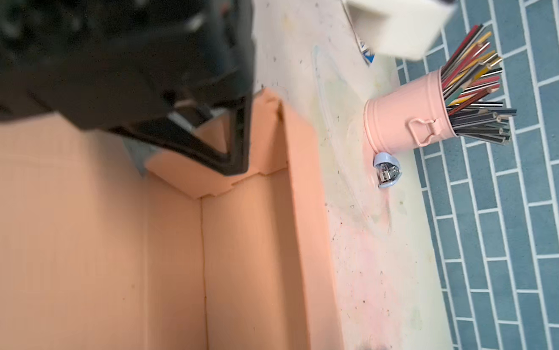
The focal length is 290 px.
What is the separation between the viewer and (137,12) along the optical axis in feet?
0.233

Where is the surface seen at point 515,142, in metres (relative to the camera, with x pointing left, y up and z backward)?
(-0.431, 0.057, -0.481)

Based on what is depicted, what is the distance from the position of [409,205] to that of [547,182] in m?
0.240

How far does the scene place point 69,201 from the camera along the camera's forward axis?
6.75 inches

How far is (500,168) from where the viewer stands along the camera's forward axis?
49.8 cm

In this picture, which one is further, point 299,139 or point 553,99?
point 553,99

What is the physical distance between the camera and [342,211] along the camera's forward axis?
0.354 metres

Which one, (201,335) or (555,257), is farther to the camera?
(555,257)

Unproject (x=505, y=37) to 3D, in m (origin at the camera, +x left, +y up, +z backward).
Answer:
(-0.399, 0.226, -0.488)

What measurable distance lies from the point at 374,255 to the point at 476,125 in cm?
20.8

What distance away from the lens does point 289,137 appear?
0.146 meters

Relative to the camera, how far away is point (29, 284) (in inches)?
5.98

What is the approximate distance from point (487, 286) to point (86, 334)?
65.7cm

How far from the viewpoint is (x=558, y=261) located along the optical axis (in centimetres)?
43.8

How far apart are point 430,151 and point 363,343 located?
1.369 feet

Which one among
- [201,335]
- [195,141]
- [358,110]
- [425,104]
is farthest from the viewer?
[358,110]

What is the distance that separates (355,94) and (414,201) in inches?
9.49

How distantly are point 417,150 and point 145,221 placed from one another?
572 millimetres

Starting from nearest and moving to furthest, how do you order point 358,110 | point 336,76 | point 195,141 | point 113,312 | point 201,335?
point 195,141
point 113,312
point 201,335
point 336,76
point 358,110

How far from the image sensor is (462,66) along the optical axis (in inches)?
13.33

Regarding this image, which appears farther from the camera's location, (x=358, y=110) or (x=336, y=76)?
(x=358, y=110)

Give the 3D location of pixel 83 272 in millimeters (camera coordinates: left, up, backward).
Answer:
(104, -50, -166)

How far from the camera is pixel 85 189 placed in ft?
0.583
